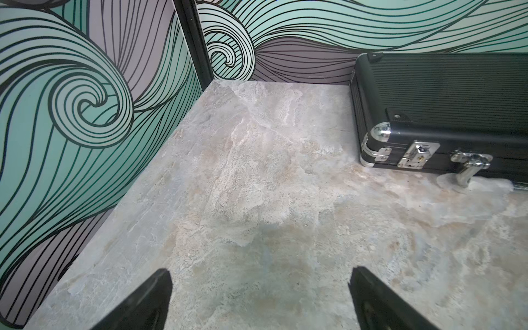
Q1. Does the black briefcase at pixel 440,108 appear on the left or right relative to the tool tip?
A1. right

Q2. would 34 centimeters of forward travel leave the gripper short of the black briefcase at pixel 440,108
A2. no

